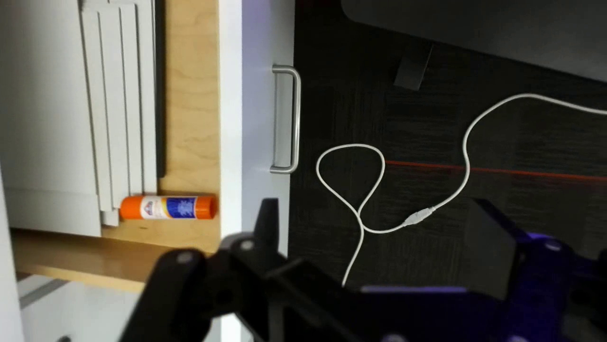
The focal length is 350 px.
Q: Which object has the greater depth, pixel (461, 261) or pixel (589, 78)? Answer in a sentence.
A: Between pixel (461, 261) and pixel (589, 78), the object deeper in the scene is pixel (461, 261).
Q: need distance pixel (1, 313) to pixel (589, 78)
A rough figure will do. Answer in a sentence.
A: As the crow flies, pixel (1, 313) to pixel (589, 78) is 21 in.
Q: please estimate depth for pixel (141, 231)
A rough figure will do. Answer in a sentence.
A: Seen from the camera, pixel (141, 231) lies at a depth of 17 in.
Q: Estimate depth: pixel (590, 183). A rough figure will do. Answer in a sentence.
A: Pixel (590, 183) appears at a camera distance of 36 in.
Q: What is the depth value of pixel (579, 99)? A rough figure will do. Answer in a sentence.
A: The distance between the lens and pixel (579, 99) is 35 in.
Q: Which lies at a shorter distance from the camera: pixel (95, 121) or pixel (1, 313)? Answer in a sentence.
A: Pixel (95, 121) and pixel (1, 313) differ in depth, and the closer of them is pixel (1, 313).
